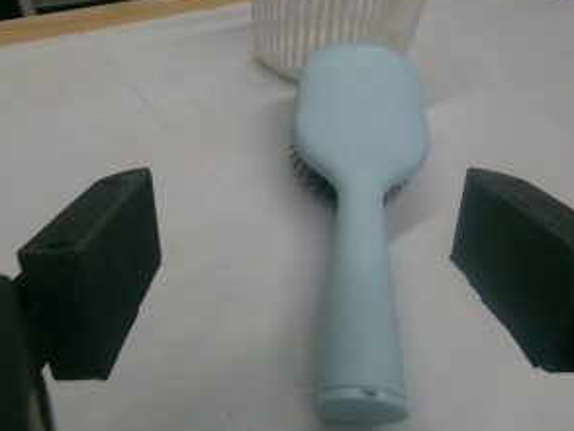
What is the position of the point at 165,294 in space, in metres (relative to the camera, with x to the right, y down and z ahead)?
(-0.051, 0.034, 0.180)

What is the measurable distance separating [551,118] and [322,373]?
281 mm

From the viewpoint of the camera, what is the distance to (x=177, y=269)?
0.621 feet

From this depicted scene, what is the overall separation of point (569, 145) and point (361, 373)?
250 mm

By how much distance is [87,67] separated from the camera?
0.303m

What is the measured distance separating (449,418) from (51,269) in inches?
5.69

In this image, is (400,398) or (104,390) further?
(104,390)

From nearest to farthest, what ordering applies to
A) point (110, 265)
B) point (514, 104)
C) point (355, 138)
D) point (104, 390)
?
point (110, 265) < point (104, 390) < point (355, 138) < point (514, 104)

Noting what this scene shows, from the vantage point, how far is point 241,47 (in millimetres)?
344

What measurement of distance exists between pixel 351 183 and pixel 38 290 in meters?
0.145

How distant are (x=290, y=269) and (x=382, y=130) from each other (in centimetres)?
8.4

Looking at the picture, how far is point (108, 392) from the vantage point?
0.490ft

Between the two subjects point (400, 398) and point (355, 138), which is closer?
point (400, 398)

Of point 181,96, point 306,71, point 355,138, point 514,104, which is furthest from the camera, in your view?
point 514,104

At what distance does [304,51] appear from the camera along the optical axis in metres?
0.293

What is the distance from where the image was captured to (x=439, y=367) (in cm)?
16.7

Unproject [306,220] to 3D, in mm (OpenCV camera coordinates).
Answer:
(10, 3, 217)

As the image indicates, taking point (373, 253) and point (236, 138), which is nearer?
point (373, 253)

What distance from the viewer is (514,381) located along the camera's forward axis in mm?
166

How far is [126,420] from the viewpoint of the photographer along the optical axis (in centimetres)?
14.4

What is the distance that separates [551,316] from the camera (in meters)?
0.079

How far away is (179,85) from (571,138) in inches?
10.82

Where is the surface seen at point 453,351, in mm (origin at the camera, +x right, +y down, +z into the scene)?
(68, 56, 172)
